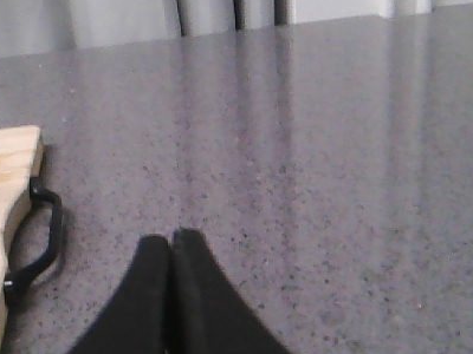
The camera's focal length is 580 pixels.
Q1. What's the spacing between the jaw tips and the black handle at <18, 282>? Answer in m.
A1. 0.172 m

